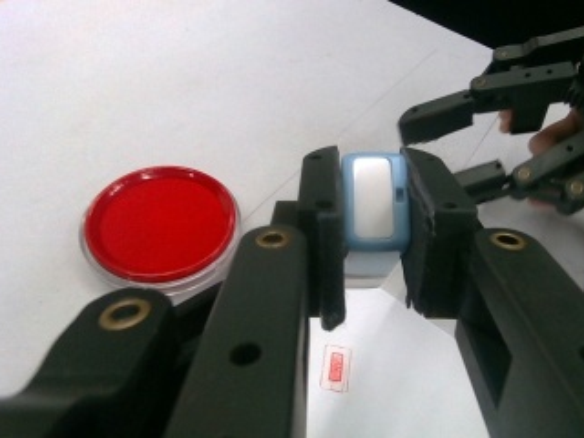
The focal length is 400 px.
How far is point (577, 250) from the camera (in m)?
0.279
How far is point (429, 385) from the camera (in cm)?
20.0
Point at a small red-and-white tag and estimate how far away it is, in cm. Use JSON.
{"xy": [336, 358], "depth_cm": 19.9}
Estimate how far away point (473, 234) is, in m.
0.084
